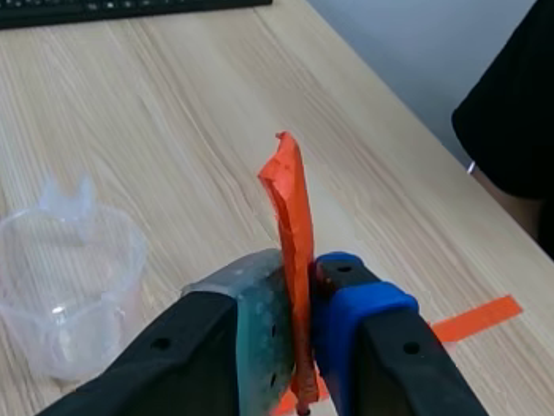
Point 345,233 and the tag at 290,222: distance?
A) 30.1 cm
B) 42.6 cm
B
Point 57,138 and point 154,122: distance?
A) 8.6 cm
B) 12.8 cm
A
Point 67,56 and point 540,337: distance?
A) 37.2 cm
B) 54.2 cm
B
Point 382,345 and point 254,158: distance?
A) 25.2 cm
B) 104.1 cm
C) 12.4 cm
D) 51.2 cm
D
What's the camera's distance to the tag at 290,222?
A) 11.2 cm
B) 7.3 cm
A
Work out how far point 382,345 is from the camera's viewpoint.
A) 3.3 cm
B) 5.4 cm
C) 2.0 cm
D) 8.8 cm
D
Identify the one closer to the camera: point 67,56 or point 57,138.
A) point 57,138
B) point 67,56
A
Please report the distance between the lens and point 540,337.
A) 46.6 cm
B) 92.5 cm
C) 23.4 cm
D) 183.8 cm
A
